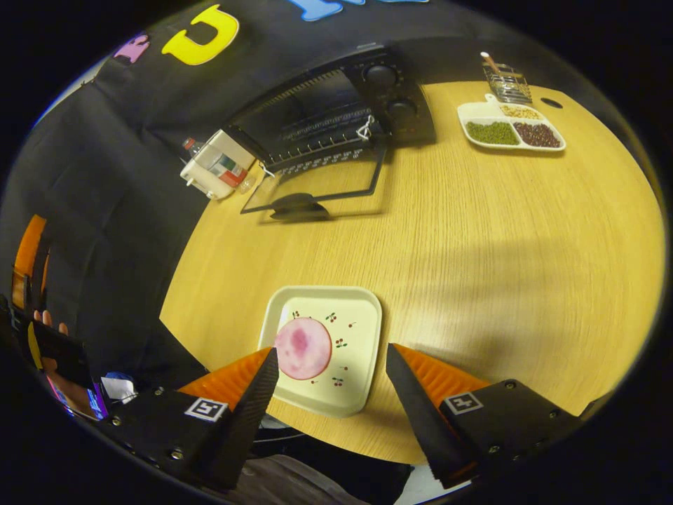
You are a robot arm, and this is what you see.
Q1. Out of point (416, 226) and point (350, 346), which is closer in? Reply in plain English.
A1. Closer: point (350, 346)

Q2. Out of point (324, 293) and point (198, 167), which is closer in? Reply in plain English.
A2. Closer: point (324, 293)

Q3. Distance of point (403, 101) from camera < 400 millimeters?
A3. Yes

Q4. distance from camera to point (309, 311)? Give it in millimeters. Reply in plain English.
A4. Point (309, 311) sits about 252 millimeters away.

